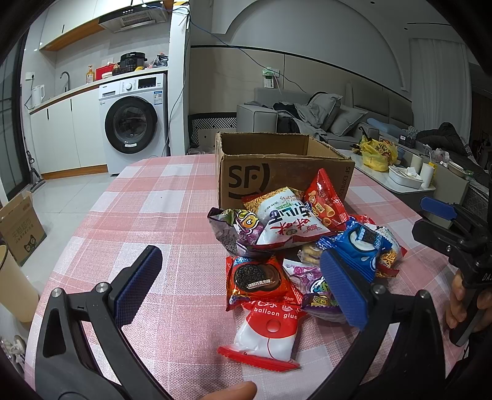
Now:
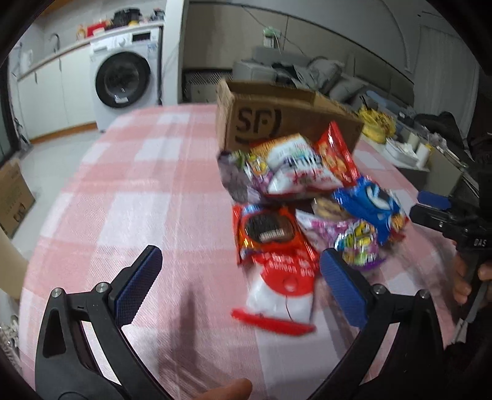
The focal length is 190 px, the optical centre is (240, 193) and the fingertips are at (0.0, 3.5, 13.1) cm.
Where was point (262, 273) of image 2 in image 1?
[246, 317]
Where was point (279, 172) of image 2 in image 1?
[267, 224]
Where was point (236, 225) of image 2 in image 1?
[227, 275]
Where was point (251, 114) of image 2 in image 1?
[241, 171]
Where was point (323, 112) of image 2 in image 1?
[312, 160]
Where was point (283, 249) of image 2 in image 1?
[268, 295]
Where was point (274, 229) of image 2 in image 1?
[261, 277]
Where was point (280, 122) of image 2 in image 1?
[269, 175]
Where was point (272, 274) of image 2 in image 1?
[256, 318]
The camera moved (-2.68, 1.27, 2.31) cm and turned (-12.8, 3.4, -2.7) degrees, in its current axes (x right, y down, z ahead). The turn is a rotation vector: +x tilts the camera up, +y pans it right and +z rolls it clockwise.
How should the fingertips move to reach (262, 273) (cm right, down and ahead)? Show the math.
In image 1: (246, 317)
Lens distortion: noticeable, but triangulation still works here
With the camera's turn undone = (246, 317) rotated by (12.8, -3.4, 2.7) degrees = (230, 263)
Disparity in x = 230 - 262 = -32 px
Pixels from centre = 230 - 240 = -10 px
Depth = (focal length * move right - pixels from centre * move ahead) / disparity = (190 * (-2.68) - (-10) * 2.31) / (-32) = (-509.2 - (-23.1)) / (-32) = -486.1 / (-32) = 15.2 cm
Right of the camera: about 1.8 cm
Down from the camera: about 6.9 cm
From the fingertips = (right, down, depth) - fingertips = (1.8, 6.9, 15.2) - (0.0, 3.5, 13.1) = (1.8, 3.4, 2.1) cm
Between the fingers? no
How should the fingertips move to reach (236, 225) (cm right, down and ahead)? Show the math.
In image 1: (227, 275)
Lens distortion: small
With the camera's turn undone = (227, 275) rotated by (12.8, -3.4, 2.7) degrees = (214, 228)
Disparity in x = 214 - 236 = -22 px
Pixels from centre = 214 - 240 = -26 px
Depth = (focal length * move right - pixels from centre * move ahead) / disparity = (190 * (-2.68) - (-26) * 2.31) / (-22) = (-509.2 - (-60.06)) / (-22) = -449.14 / (-22) = 20.4 cm
Right of the camera = (x - centre x) * depth / focal length = (236 - 240) * 20.4 / 190 = -0.4 cm
Down from the camera = (y - centre y) * depth / focal length = (225 - 193) * 20.4 / 190 = 3.4 cm
From the fingertips = (right, down, depth) - fingertips = (-0.4, 3.4, 20.4) - (0.0, 3.5, 13.1) = (-0.4, -0.1, 7.3) cm
Between the fingers? no
